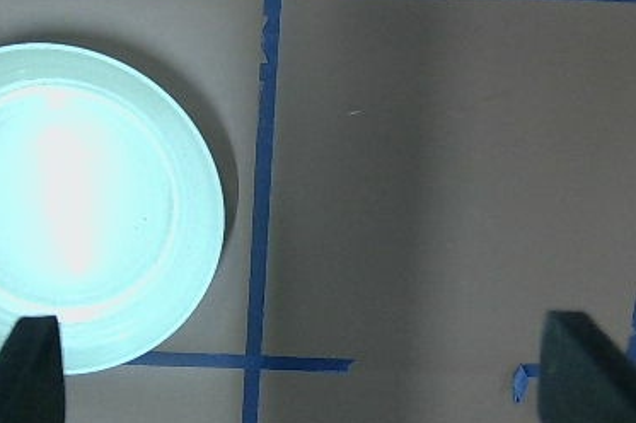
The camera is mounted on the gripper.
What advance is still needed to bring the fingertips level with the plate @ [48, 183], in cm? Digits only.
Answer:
30.0
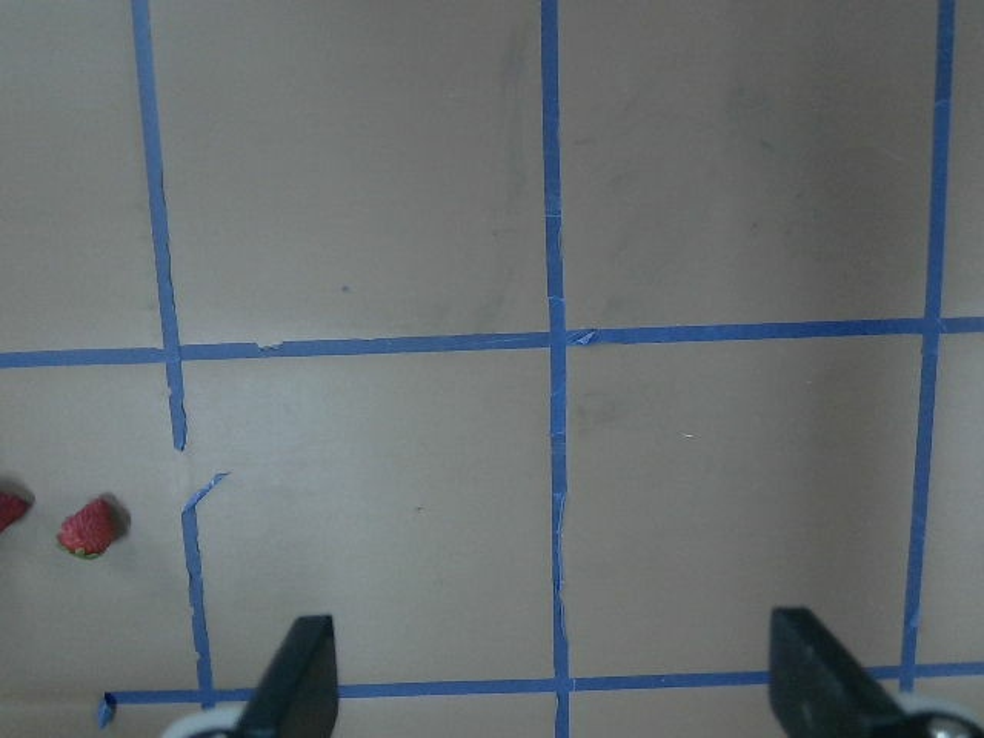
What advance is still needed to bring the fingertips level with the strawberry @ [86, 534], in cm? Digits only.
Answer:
27.4
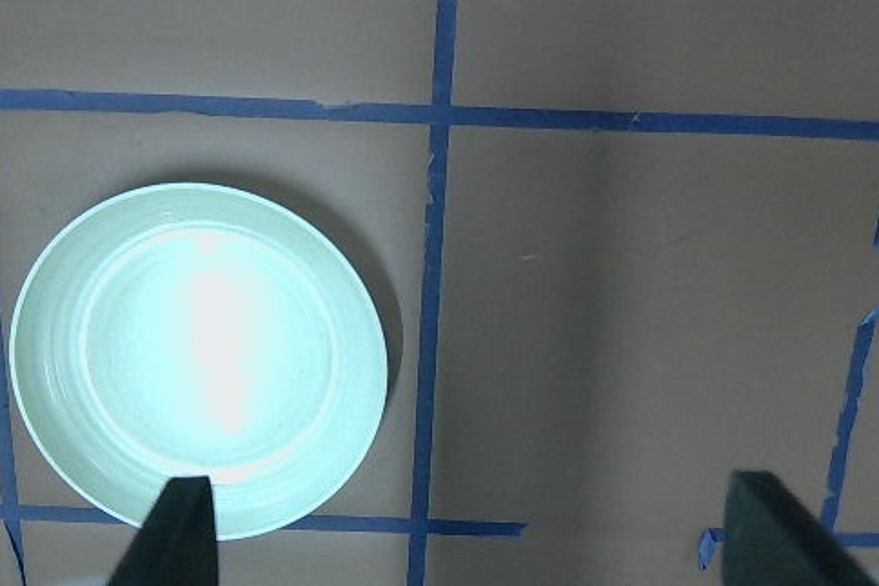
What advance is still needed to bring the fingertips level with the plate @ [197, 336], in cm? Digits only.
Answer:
29.4
